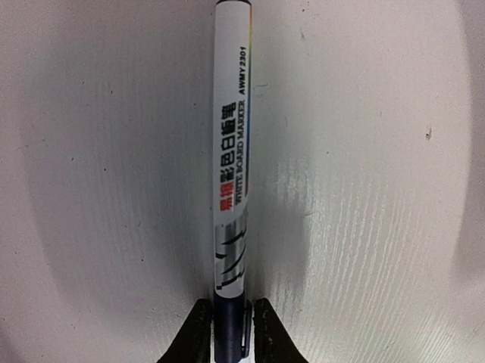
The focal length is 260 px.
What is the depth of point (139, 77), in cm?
7.5
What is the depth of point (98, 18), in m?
0.069
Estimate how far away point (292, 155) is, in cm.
8.1
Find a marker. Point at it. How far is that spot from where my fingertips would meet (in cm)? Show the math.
Where the fingertips would meet: at (236, 307), depth ≈ 9.4 cm
Marker: at (233, 311), depth ≈ 8.1 cm
Forward = object depth - fingertip depth = 8.1 - 9.4 = -1.3 cm
Right of the fingertips ≈ -0.1 cm
Down from the fingertips ≈ -0.5 cm
Straight-line distance = √(forward² + right² + down²) = √((-1.3)² + (-0.1)² + (-0.5)²) = 1.4 cm
